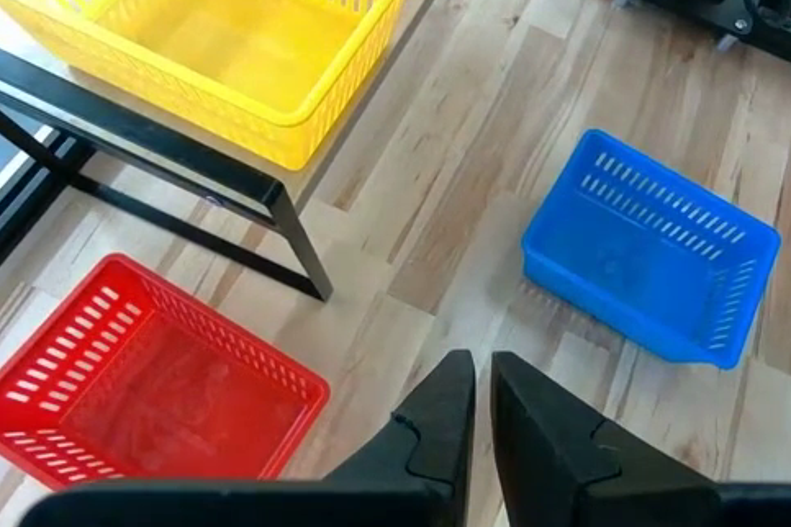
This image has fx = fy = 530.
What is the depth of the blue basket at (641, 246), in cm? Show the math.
True span ≈ 11.7 cm
Edge pixels: (614, 328), (695, 186)
Span in pixels = √((695 − 614)² + (328 − 186)²) = 163 px
Depth = focal length × true span / span in pixels = 530 × 11.7 / 163 = 38.0 cm
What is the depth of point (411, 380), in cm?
35.7
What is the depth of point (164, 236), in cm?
37.0
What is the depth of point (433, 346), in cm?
36.7
